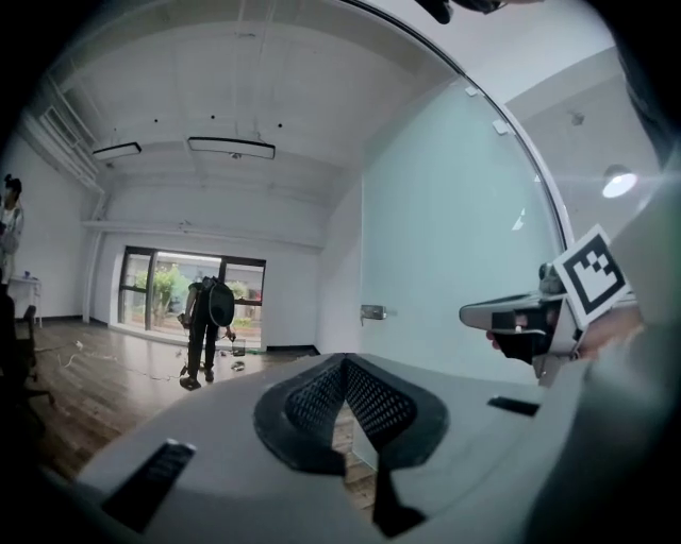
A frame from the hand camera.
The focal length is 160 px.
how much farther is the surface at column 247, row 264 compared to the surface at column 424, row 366 2.35 m.
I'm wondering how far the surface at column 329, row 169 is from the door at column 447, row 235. 2.74 m.
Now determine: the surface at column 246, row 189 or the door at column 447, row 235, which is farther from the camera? The surface at column 246, row 189.
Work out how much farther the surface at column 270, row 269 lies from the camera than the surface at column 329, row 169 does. 0.43 m.
